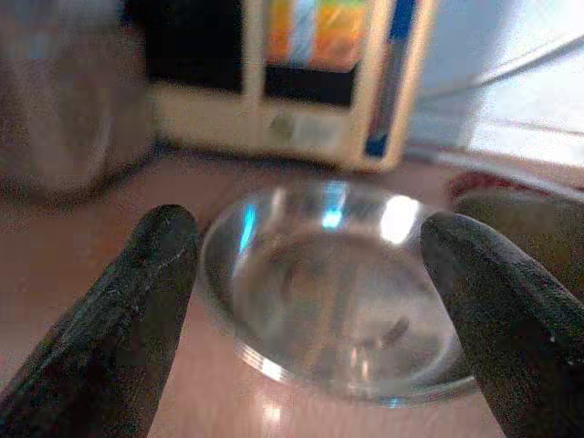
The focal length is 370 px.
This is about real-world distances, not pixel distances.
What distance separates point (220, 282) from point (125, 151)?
14.9cm

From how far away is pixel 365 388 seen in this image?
16.2 centimetres

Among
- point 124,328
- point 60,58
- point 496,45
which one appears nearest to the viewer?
point 124,328

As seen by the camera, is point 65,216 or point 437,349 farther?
point 65,216

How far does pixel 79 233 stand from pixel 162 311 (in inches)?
7.69

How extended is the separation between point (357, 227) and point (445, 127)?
0.250 metres

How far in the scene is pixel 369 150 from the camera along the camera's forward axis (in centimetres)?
29.5

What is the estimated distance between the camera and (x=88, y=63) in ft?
0.735

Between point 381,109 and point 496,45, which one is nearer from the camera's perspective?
point 381,109

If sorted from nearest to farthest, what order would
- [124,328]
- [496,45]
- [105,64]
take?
[124,328] → [105,64] → [496,45]

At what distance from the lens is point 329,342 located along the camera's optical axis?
18.2cm

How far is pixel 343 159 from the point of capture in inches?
11.85

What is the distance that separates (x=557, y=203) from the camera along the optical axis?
13.86 inches

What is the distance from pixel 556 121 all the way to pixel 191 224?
457 mm

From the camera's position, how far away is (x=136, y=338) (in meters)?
0.062

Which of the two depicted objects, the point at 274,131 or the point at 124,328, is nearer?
the point at 124,328

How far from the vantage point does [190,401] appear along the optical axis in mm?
149

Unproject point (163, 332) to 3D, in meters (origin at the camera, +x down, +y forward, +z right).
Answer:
(0.023, 0.073, -0.026)

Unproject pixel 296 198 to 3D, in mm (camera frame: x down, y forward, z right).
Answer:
(-14, 243, 1)

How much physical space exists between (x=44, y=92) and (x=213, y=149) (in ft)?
0.453

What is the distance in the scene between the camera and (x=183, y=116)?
305mm

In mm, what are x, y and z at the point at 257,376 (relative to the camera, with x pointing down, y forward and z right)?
(70, 162, -16)
